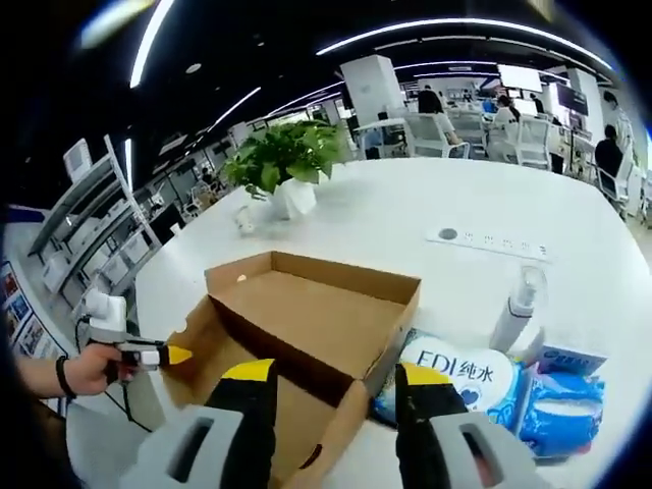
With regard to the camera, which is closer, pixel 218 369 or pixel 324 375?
pixel 324 375

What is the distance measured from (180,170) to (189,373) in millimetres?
6390

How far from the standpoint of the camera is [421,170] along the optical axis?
2.294 feet

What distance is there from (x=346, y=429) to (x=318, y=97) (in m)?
6.584

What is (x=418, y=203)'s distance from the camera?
515 mm

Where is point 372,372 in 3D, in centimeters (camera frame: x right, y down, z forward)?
(3.1, 9.2, 16.2)

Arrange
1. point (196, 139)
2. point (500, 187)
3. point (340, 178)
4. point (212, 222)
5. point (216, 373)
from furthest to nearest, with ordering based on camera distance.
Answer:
point (196, 139)
point (212, 222)
point (340, 178)
point (500, 187)
point (216, 373)

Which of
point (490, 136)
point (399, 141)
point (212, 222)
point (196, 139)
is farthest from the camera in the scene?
point (196, 139)

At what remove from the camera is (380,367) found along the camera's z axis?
17.4cm

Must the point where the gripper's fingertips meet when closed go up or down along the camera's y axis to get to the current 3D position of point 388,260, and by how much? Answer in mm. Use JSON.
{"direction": "up", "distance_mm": 59}

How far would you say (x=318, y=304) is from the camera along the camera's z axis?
0.302 m

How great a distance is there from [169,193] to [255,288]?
619.3 centimetres

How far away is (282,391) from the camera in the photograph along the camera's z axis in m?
0.240

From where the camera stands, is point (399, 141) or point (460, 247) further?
point (399, 141)

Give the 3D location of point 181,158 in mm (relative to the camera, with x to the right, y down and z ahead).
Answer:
(-4274, -2892, 4300)

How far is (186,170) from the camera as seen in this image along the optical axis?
14.839 ft

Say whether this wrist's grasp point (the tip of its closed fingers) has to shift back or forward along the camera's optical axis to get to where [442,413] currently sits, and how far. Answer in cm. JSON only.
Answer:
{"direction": "back", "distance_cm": 7.9}

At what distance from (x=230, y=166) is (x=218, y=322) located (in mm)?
451

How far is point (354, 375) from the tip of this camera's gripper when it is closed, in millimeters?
48

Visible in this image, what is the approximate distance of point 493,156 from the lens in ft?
6.161

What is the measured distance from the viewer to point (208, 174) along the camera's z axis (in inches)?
182.63

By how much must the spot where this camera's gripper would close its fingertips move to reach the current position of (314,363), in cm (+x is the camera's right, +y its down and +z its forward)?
(-3.2, 4.4, 6.8)

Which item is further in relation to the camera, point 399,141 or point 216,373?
point 399,141

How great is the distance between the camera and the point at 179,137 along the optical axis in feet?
11.988

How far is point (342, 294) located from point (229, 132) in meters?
6.738

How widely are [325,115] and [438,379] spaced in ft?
21.082

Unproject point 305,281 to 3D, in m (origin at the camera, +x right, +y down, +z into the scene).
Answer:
(-0.053, 0.034, 0.369)
